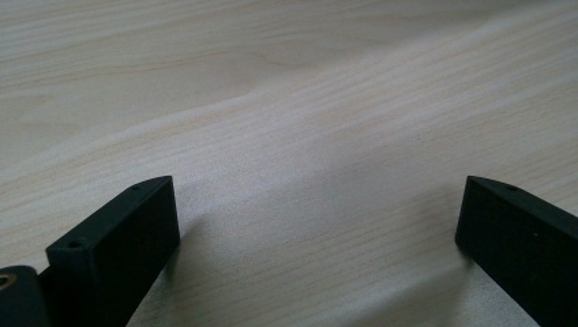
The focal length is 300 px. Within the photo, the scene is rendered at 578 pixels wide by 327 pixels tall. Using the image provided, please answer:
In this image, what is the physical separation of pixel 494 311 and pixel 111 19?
0.819 ft

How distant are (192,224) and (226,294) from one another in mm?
33

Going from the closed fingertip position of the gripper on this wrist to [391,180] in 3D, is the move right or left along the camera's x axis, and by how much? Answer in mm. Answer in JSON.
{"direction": "right", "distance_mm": 37}

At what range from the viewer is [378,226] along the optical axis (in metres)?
0.125

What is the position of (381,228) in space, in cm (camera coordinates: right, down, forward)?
(3.9, 2.7, 12.4)

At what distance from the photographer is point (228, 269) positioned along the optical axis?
0.120 m

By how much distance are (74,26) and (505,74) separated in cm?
26.1

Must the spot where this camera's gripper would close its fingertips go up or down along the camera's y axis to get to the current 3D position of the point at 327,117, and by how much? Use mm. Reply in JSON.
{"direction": "up", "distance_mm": 31}

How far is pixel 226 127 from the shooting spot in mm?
151

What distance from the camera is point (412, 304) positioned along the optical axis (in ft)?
0.369

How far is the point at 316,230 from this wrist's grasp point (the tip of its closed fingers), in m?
0.025

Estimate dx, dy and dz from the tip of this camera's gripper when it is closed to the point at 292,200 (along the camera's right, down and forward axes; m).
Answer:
(-0.008, 0.009, 0.018)

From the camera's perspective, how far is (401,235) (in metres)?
0.124

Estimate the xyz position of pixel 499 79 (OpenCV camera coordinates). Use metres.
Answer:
(0.114, -0.046, 0.160)

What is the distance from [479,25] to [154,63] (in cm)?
19.9

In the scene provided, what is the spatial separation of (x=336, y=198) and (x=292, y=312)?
0.050m

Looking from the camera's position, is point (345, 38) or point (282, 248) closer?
point (282, 248)

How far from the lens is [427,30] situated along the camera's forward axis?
0.182 m

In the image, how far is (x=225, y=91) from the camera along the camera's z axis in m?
0.163

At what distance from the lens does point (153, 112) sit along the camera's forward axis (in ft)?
0.514

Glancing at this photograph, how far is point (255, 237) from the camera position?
12.5cm

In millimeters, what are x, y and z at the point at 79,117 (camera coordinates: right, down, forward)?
(-111, -24, 155)

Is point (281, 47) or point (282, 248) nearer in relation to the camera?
point (282, 248)

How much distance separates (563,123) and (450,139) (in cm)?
5.7
